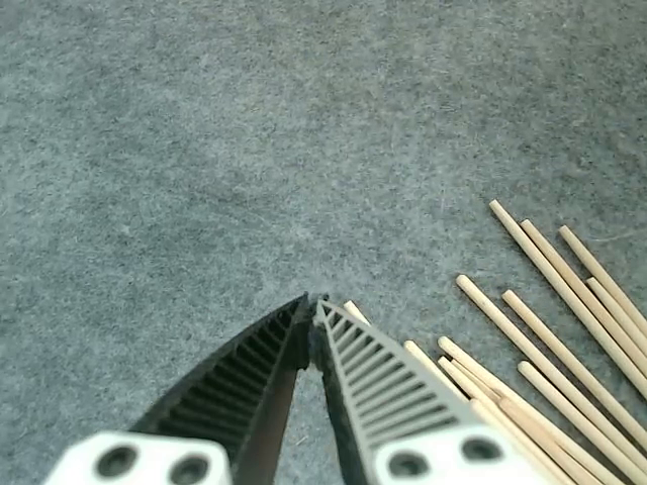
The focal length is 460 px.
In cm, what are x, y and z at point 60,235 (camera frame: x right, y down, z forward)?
(-13.0, -0.3, 22.7)

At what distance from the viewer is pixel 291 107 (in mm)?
252

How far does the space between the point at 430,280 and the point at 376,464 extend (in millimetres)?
153

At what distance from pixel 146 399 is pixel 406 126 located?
18.6 centimetres

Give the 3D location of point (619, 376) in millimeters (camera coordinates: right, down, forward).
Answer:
(131, 60, 202)

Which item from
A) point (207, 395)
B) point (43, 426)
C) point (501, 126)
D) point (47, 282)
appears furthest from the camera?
point (501, 126)

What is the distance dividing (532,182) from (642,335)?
8.7 centimetres

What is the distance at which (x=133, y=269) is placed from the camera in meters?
0.22

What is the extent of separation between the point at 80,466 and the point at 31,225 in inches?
7.85

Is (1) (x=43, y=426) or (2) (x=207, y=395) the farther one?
(1) (x=43, y=426)

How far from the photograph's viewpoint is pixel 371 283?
0.712ft

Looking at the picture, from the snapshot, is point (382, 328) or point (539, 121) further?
point (539, 121)

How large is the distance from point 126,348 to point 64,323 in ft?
0.11

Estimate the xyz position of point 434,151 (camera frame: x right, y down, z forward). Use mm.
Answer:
(59, -48, 241)

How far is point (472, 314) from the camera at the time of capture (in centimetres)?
21.2

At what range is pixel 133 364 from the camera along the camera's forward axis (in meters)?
0.21

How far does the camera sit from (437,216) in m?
0.23

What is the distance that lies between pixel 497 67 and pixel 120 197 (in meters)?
0.22

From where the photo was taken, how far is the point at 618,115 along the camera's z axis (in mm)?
248

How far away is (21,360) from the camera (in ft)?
0.68

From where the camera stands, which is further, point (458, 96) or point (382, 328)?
point (458, 96)

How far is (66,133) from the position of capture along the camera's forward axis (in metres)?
0.25

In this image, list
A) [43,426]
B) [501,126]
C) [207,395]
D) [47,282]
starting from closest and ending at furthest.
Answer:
[207,395] < [43,426] < [47,282] < [501,126]
